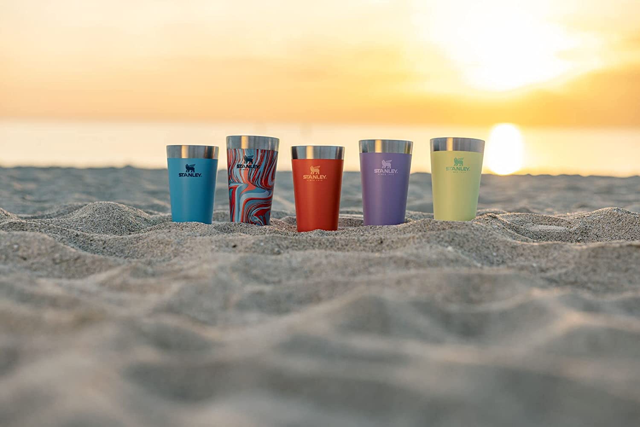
[request] For this image, determine the depth of the blue tumbler at x=192, y=181.
[reply] Relative to the camera, the blue tumbler at x=192, y=181 sits at a depth of 1.53 m.
[request] For this image, determine the depth of the stainless steel rim at x=386, y=146.
[reply] Relative to the camera, the stainless steel rim at x=386, y=146 sits at a depth of 1.46 m.
[request] For this image, determine the depth of the purple tumbler at x=385, y=180.
[reply] Relative to the camera, the purple tumbler at x=385, y=180 sits at a depth of 1.47 m.
[request] For this image, determine the depth of the red tumbler at x=317, y=185.
[reply] Relative to the camera, the red tumbler at x=317, y=185 sits at a depth of 1.47 m.
[request] For this image, determine the depth of the insulated pint cup at x=251, y=177.
[reply] Relative to the camera, the insulated pint cup at x=251, y=177 sits at a depth of 1.51 m.
[request] For this image, determine the depth of the surface at x=475, y=283.
[reply] Relative to the camera, the surface at x=475, y=283 sits at a depth of 1.15 m.
[request] 2 m — is the surface at x=326, y=359 closer than that to the camera?
[reply] yes
